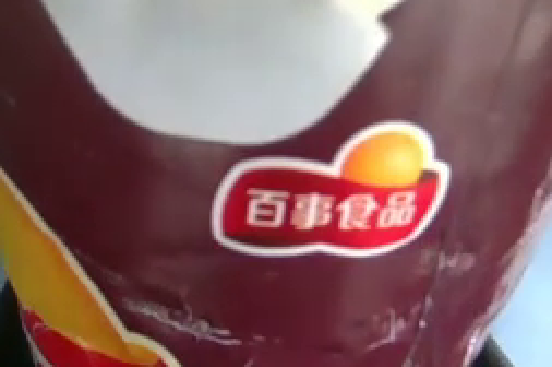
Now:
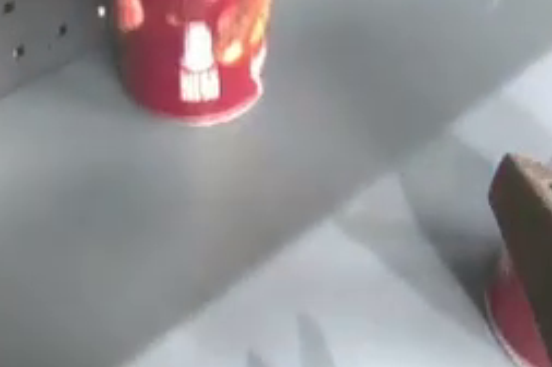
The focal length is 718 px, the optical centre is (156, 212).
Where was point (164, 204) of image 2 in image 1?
out of view
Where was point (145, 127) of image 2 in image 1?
out of view
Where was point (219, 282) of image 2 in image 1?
out of view
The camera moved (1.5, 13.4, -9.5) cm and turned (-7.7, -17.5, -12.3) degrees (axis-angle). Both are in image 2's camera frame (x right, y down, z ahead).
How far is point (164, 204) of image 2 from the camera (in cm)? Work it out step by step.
Same point in image 1: out of view, so can't triangulate
Estimated depth ≈ 28.5 cm
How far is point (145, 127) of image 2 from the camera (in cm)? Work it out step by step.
Same point in image 1: out of view, so can't triangulate
Estimated depth ≈ 31.5 cm
